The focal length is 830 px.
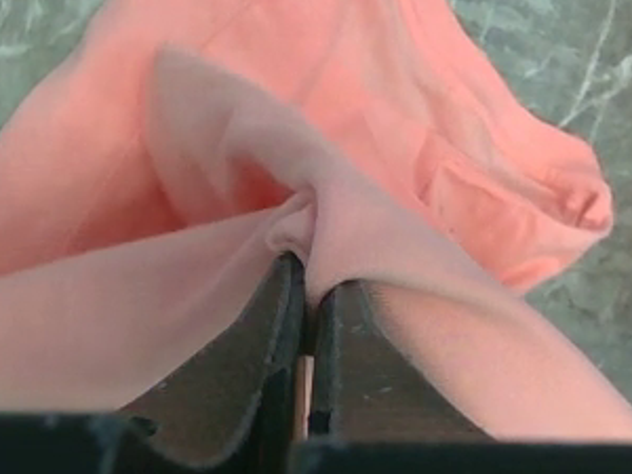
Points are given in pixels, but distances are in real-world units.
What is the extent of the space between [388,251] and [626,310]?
1.235ft

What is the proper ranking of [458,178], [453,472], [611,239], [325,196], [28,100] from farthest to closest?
[611,239] > [458,178] > [28,100] > [325,196] > [453,472]

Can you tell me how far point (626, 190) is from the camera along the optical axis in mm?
463

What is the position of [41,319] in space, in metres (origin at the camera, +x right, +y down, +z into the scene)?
(-0.075, 0.022, 0.230)

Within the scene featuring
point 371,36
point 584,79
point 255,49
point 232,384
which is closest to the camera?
point 232,384

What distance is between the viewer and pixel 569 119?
42.7cm

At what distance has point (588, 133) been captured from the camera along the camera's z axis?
437 millimetres

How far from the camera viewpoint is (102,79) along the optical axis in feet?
0.940

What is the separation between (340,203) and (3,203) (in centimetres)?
16.5

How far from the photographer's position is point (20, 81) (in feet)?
0.918

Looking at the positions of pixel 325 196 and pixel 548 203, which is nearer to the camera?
pixel 325 196

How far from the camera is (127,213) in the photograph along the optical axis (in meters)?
0.291

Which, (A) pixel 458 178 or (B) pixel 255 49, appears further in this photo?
(A) pixel 458 178

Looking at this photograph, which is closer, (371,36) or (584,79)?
(371,36)

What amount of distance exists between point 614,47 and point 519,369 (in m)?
0.334

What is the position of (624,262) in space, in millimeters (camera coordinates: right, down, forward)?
(179, 15, 471)

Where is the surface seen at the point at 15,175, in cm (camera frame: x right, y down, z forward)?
(-9.9, -2.0, 27.5)

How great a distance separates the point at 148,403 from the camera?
8.5cm

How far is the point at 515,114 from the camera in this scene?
388 millimetres

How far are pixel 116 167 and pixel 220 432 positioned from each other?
226 mm

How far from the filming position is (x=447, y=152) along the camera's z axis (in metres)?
0.368

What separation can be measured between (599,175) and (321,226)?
11.37 inches

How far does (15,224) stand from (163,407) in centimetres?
21.0
